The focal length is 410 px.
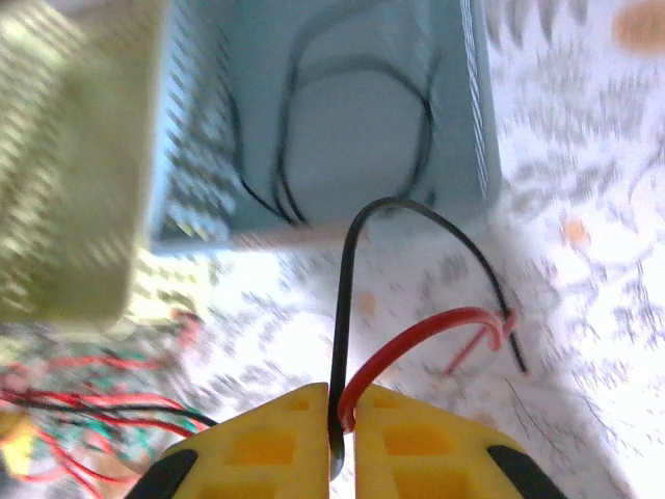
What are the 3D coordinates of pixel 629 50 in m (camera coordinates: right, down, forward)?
(0.185, -0.125, 0.253)

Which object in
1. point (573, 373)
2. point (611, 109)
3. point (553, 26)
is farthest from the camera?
point (553, 26)

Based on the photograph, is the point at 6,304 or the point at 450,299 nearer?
the point at 450,299

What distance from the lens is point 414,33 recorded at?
304mm

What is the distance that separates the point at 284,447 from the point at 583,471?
0.223m

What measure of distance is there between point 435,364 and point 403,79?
8.03 inches

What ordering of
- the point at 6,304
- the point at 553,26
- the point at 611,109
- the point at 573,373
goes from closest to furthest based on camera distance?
1. the point at 573,373
2. the point at 611,109
3. the point at 553,26
4. the point at 6,304

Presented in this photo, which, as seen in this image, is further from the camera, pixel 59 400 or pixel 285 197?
pixel 59 400

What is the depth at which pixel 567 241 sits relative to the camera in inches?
9.60

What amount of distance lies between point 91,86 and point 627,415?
0.533 meters

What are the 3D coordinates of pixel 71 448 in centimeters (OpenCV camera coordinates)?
(-22.6, 17.1, 34.3)

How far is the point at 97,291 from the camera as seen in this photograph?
36.4 cm

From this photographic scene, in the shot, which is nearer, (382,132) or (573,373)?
(573,373)

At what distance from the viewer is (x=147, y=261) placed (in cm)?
24.8

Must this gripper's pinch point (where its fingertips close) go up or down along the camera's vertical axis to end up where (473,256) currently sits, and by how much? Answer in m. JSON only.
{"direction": "up", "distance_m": 0.031}

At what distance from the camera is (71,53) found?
0.402 m

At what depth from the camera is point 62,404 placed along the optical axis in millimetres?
356

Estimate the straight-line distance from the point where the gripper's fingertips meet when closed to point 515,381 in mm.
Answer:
185

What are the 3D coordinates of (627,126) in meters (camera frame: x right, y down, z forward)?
(0.178, -0.075, 0.245)

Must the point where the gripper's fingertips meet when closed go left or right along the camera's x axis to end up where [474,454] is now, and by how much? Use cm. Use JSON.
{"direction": "right", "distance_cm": 2.0}

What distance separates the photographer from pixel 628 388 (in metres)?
0.219

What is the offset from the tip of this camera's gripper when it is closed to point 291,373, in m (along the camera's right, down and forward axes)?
(-0.033, 0.053, 0.195)

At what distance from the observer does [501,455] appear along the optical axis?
0.199ft

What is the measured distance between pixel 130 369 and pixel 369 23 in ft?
1.130

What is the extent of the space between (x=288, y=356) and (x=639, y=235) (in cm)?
23.4

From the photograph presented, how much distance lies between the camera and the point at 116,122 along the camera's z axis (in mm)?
400

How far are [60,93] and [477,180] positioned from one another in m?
0.432
